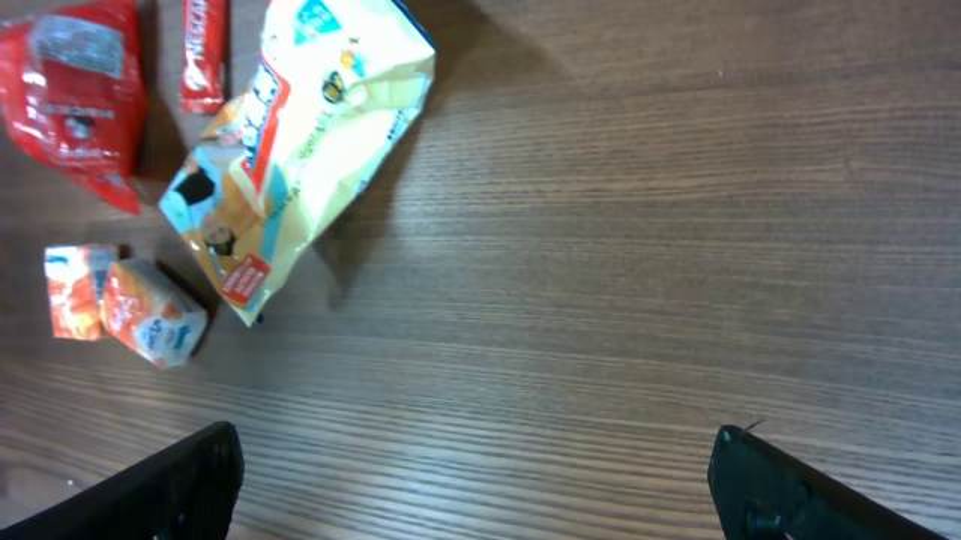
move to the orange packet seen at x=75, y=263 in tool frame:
Left: 299 mm; down: 73 mm; forward: 253 mm
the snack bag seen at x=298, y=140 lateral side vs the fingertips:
Left
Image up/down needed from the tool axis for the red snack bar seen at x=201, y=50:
Up
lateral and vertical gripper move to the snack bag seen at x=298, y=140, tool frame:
Left: 93 mm; up: 28 mm
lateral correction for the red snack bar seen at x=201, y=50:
Left
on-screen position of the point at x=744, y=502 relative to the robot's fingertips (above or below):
Below
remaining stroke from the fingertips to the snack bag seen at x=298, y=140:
184 mm
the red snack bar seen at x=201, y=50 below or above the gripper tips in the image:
Above
